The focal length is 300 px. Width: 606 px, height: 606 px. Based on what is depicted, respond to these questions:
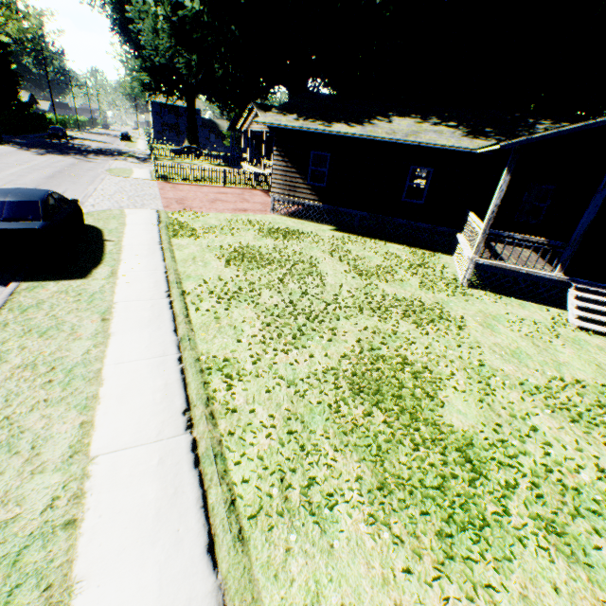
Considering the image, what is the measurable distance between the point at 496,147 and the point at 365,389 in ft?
27.2

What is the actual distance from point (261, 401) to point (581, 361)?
304 inches

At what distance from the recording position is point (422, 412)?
511cm

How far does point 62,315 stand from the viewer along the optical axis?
6051 mm

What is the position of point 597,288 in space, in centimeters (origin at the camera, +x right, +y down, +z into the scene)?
(912, -45, 937)

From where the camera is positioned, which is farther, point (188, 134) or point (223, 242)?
point (188, 134)

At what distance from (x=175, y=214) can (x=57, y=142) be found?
1592 inches

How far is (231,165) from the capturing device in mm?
43531

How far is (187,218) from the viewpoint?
566 inches

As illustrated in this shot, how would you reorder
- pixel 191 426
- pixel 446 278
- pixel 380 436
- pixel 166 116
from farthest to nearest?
1. pixel 166 116
2. pixel 446 278
3. pixel 380 436
4. pixel 191 426

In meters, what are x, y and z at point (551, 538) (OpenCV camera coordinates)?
(2.92, 2.77, 3.56)

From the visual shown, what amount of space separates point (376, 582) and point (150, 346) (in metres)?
4.81

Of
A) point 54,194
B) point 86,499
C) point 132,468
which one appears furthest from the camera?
point 54,194

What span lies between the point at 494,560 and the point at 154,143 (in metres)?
81.6

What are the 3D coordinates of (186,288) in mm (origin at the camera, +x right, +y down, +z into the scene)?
(-3088, -387, 8000)

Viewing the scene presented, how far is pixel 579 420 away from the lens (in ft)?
17.7

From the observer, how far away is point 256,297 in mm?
8031

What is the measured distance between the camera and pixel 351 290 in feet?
30.6

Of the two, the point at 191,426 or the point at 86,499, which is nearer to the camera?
the point at 86,499

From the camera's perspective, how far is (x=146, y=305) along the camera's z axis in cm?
682

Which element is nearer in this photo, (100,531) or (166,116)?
(100,531)

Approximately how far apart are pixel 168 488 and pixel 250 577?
1273 mm

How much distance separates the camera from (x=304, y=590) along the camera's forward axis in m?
2.86
